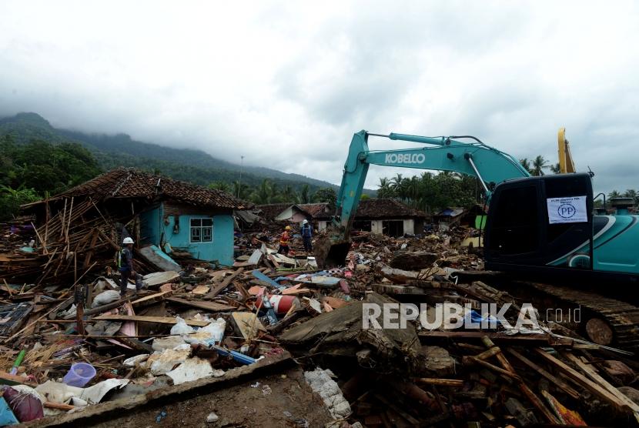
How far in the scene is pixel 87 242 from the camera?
9.55m

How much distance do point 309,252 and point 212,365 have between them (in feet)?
34.1

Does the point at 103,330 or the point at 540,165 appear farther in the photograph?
the point at 540,165

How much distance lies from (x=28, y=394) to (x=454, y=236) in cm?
2397

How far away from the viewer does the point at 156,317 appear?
19.0ft

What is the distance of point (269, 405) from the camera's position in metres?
3.09

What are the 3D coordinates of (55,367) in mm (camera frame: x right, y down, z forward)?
(-3586, 2089, 4332)

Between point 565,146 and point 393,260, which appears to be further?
point 393,260

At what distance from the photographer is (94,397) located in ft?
11.2

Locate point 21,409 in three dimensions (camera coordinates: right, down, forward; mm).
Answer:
(-2789, 1830, 2986)

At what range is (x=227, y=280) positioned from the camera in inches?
336

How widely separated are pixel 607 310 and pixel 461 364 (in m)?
2.24

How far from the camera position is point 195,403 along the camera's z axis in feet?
9.92

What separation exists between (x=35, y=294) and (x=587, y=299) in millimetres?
11568

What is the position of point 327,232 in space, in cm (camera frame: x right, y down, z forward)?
(23, 54, 918)

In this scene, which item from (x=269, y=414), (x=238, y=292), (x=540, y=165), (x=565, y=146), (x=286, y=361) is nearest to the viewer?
(x=269, y=414)

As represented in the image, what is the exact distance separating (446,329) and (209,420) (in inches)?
123

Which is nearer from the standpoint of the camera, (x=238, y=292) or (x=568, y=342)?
(x=568, y=342)

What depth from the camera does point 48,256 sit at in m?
8.97

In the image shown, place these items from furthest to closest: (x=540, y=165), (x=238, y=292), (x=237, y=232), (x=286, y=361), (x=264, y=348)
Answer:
(x=540, y=165)
(x=237, y=232)
(x=238, y=292)
(x=264, y=348)
(x=286, y=361)

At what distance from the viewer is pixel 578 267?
4.92 metres

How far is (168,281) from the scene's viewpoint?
8461mm

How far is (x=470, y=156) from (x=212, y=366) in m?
5.91
